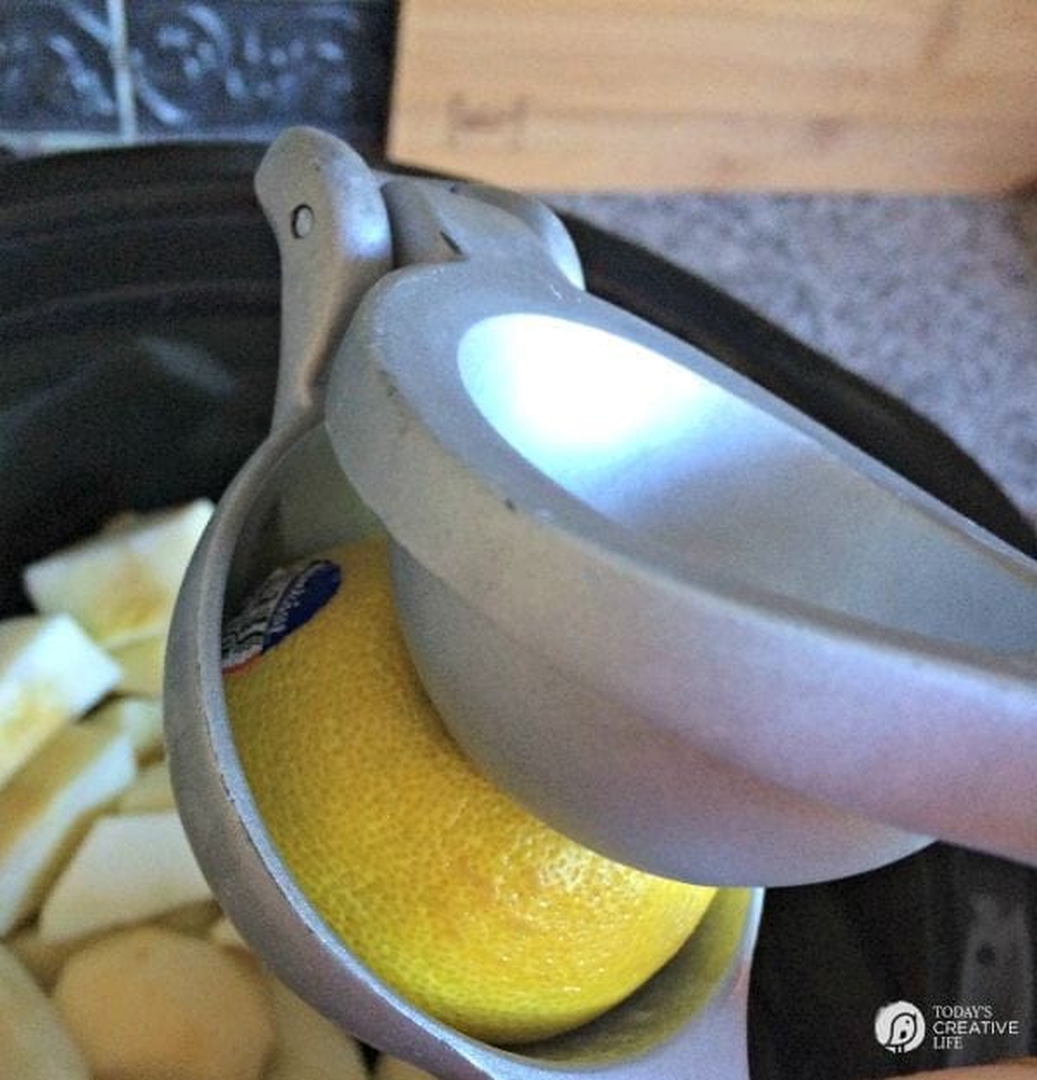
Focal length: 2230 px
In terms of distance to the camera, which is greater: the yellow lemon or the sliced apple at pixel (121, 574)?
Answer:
sliced apple
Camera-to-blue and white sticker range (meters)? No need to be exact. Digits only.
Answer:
0.27
